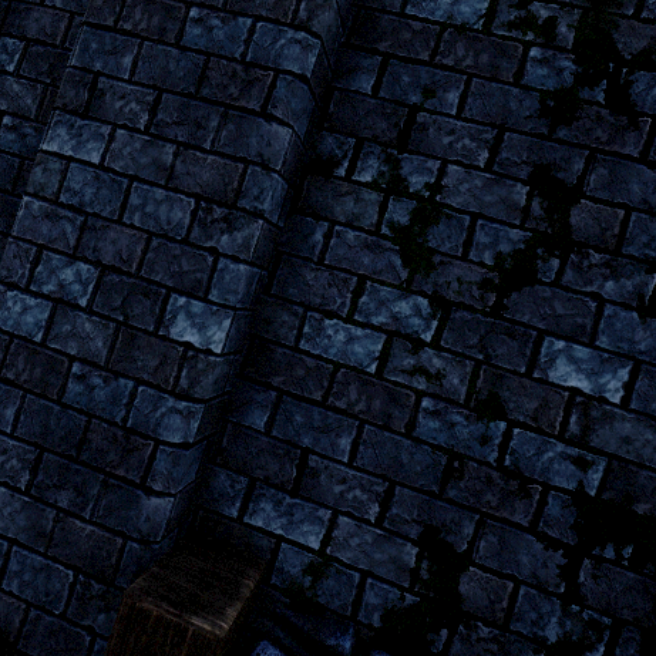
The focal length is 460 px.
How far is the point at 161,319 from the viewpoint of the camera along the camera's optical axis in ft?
5.90

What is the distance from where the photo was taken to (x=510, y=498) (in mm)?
1848

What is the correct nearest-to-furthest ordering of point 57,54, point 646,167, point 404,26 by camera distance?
point 646,167 < point 404,26 < point 57,54

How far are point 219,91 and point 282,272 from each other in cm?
77

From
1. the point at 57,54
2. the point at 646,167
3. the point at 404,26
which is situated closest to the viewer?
the point at 646,167

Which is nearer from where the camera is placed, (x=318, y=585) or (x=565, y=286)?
(x=565, y=286)

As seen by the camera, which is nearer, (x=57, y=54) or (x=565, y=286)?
(x=565, y=286)

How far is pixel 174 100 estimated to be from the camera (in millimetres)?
1778

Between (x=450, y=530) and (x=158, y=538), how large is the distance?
1.14 meters

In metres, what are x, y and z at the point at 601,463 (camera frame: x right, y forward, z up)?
(1.07, 1.78, -0.53)

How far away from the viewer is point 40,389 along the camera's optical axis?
1896mm

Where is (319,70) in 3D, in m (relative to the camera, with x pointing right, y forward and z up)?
(-0.03, 1.80, 1.07)

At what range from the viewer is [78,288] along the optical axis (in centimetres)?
186

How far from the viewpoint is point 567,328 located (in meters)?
1.79

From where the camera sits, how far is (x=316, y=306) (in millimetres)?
1980

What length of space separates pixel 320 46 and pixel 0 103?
5.47 ft

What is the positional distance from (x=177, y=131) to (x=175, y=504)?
147 centimetres

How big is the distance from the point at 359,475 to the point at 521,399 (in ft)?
2.42

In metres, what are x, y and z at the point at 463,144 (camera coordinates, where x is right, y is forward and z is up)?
(0.58, 1.85, 0.78)

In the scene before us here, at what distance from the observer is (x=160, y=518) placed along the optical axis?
1837mm

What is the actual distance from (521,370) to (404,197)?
868 millimetres

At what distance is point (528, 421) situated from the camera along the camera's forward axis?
1.83m
